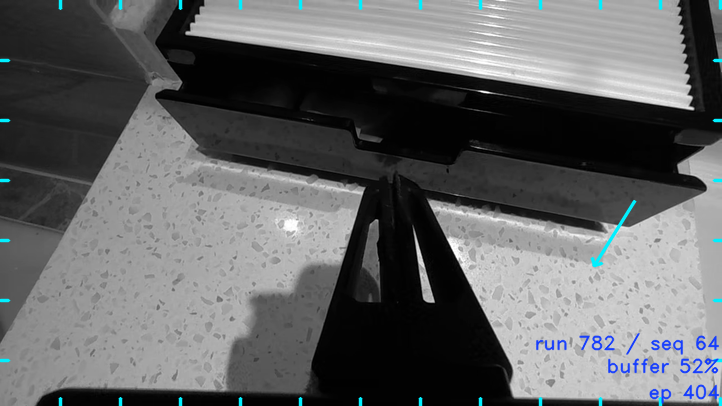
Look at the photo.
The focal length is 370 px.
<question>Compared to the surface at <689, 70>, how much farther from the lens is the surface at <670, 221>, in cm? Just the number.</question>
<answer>4.3</answer>
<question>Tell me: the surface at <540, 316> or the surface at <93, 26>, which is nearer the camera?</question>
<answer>surface at <540, 316></answer>
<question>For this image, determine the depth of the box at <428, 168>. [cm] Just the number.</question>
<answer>15.6</answer>
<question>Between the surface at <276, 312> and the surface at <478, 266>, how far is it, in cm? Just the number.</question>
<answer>9.8</answer>
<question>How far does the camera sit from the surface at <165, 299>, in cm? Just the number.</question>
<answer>17.8</answer>
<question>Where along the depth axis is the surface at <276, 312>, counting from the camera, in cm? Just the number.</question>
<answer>17.2</answer>
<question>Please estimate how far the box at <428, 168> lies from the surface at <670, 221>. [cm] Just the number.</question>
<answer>12.7</answer>
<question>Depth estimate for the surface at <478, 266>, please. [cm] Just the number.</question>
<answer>17.5</answer>
